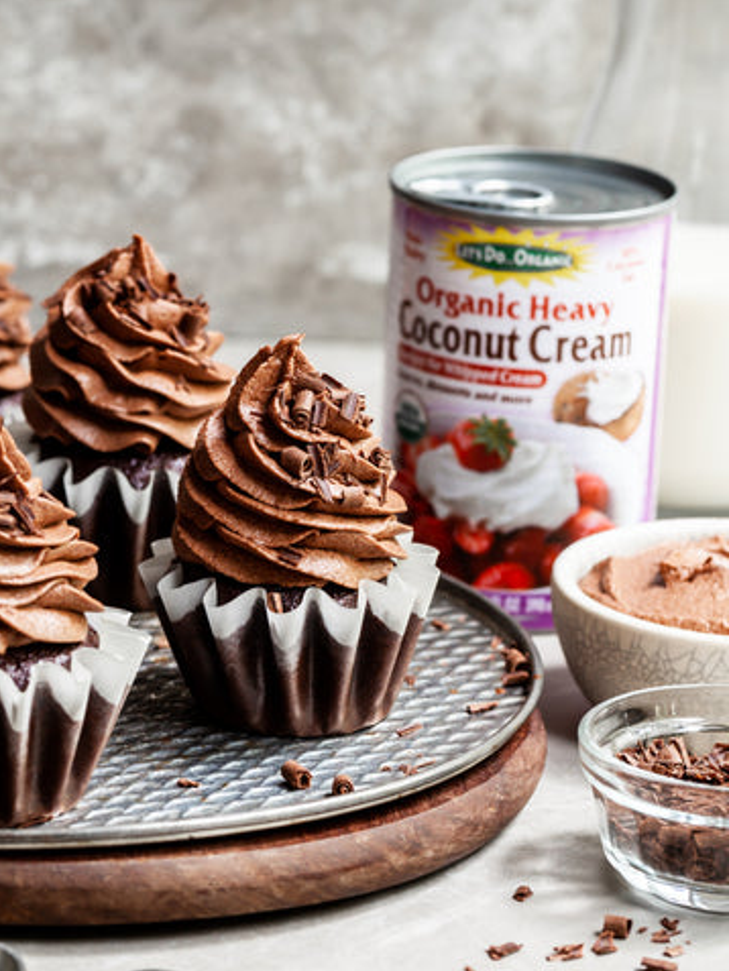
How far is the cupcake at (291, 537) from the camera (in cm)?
76.6
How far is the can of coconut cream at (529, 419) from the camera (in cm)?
84.3
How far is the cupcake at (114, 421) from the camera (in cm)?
83.4
